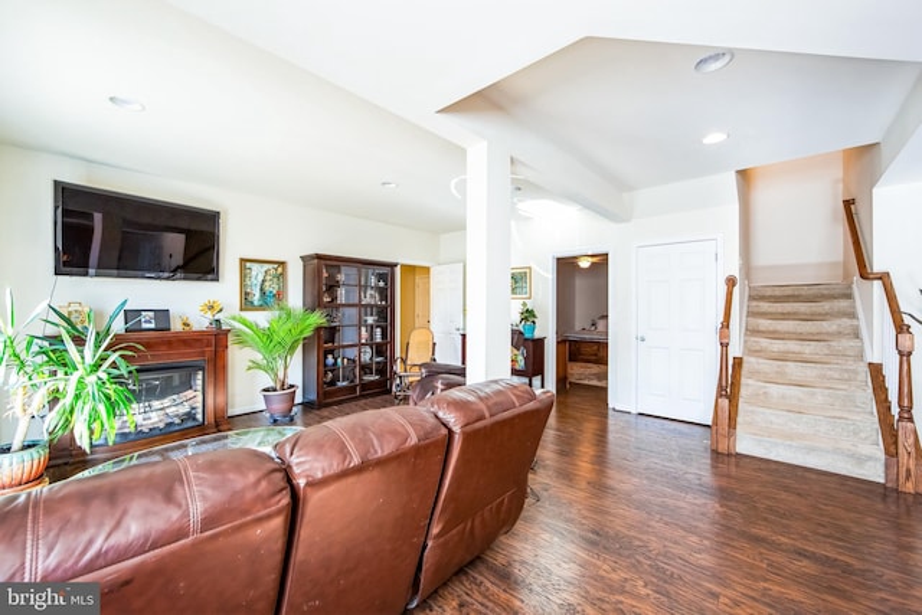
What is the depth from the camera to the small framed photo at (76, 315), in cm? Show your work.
Edge pixels: (63, 304), (86, 324)
Real span across the line of sight ≈ 26.1 cm
Span in pixels = sqrt((86 - 63)^2 + (324 - 304)^2) = 30 px
Focal length ≈ 390 px
Depth = focal length * real span / span in pixels = 390 * 26.1 / 30 = 339.3 cm
